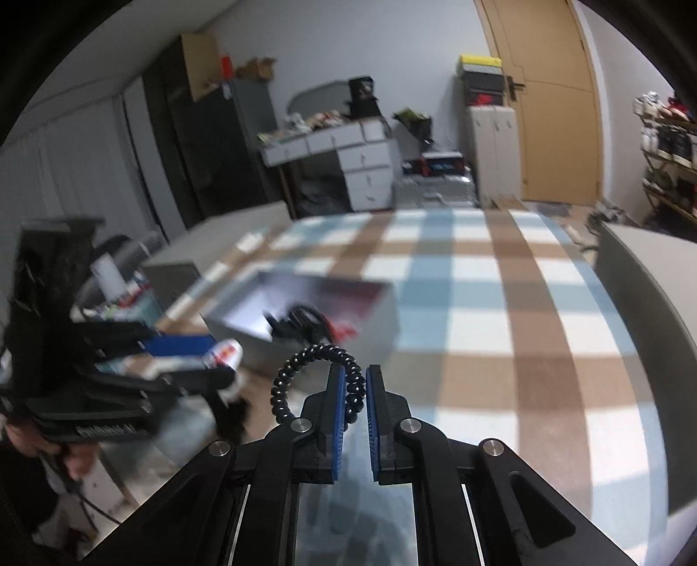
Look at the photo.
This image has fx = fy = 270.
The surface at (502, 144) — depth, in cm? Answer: 119
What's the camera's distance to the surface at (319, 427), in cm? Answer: 8
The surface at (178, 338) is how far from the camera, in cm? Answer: 17
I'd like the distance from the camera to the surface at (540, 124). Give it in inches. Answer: 52
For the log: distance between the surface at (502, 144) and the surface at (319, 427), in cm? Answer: 169
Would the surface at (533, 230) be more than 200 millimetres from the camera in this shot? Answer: yep
